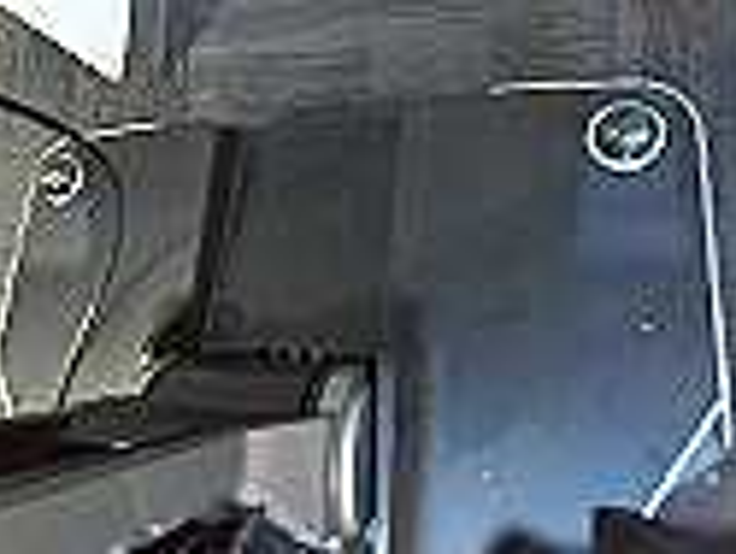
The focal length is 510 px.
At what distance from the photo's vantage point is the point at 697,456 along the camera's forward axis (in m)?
0.350

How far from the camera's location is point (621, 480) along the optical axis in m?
0.350

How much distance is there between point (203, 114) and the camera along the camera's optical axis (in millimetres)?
556

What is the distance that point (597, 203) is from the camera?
1.294ft

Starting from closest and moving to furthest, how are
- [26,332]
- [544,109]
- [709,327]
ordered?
[709,327]
[544,109]
[26,332]

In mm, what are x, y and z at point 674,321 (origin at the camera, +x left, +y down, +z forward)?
(-213, 31, 364)

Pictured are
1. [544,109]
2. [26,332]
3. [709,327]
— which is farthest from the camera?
[26,332]

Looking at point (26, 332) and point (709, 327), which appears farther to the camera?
point (26, 332)

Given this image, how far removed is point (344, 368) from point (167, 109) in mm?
394

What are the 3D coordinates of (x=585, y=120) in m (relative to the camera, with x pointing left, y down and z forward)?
(-0.171, -0.123, 0.409)

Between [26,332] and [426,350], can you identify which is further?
[26,332]

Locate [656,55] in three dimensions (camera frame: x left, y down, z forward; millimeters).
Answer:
(-236, -181, 428)

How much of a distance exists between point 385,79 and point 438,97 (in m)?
0.070

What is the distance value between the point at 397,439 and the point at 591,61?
1.159ft

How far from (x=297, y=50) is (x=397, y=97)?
129 millimetres

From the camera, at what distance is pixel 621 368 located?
1.202 feet

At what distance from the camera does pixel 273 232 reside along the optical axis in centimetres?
48.7

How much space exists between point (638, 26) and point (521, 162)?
6.15 inches

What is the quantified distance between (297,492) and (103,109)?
1.749 ft

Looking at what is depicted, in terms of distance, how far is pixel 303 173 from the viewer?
19.53 inches

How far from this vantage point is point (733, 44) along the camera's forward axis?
0.413 metres

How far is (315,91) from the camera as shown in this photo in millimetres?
517
